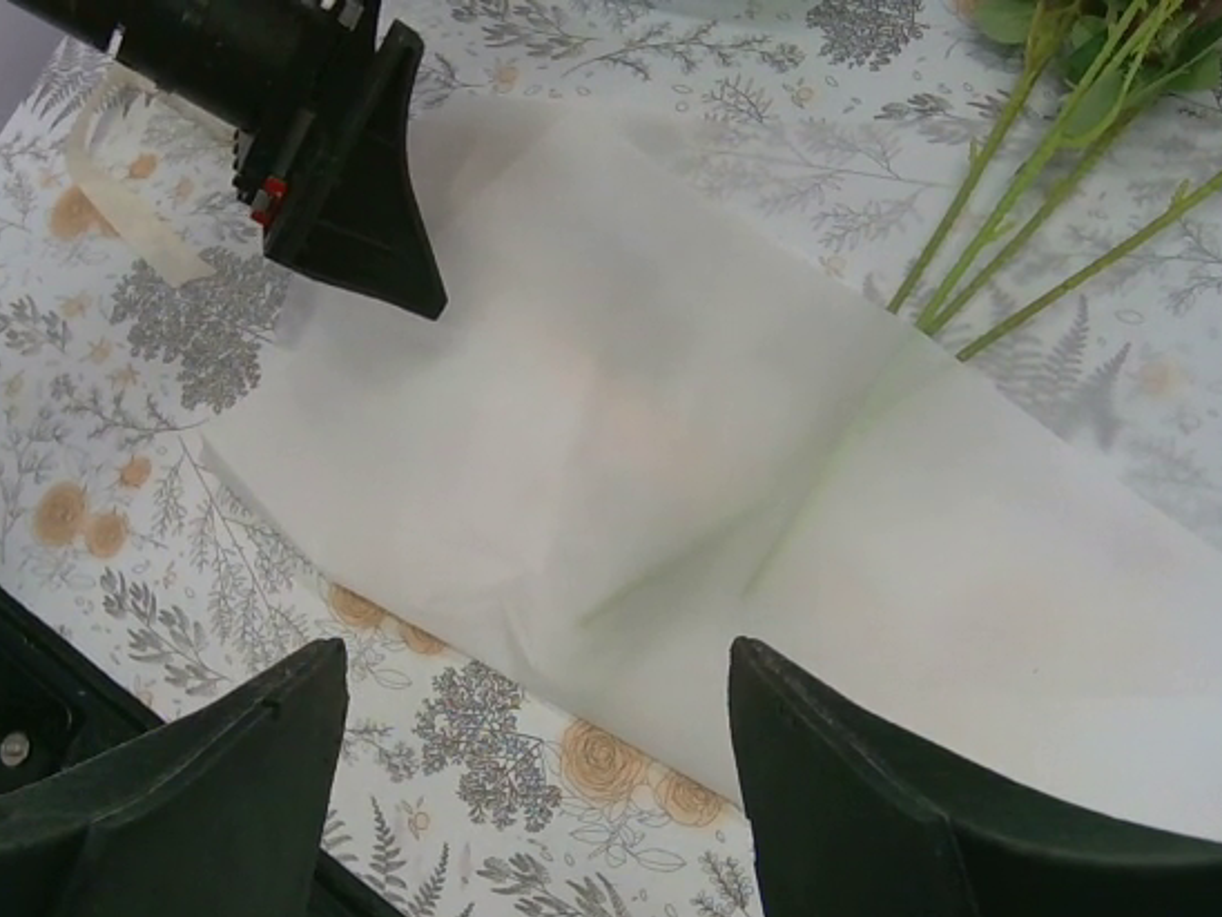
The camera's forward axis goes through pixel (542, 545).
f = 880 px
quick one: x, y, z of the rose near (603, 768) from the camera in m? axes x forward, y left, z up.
(0.381, -0.026, -0.097)
